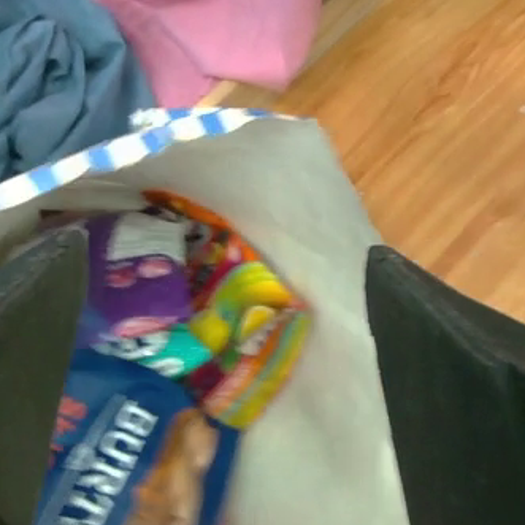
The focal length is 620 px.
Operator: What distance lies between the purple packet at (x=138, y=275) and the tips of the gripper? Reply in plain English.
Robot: Measured from the fingertips, the purple packet at (x=138, y=275) is 20.9 centimeters away.
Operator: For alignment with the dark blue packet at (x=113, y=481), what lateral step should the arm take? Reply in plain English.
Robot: Measured left/right from the fingertips, the dark blue packet at (x=113, y=481) sits 6.0 centimeters to the left.
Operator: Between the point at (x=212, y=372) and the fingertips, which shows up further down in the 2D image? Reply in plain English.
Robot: The point at (x=212, y=372) is further down in the 2D image.
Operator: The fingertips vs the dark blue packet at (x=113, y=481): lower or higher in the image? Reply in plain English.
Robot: The fingertips are higher in the image.
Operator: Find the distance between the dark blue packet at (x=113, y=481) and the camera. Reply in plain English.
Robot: The dark blue packet at (x=113, y=481) sits 33.1 centimeters from the camera.
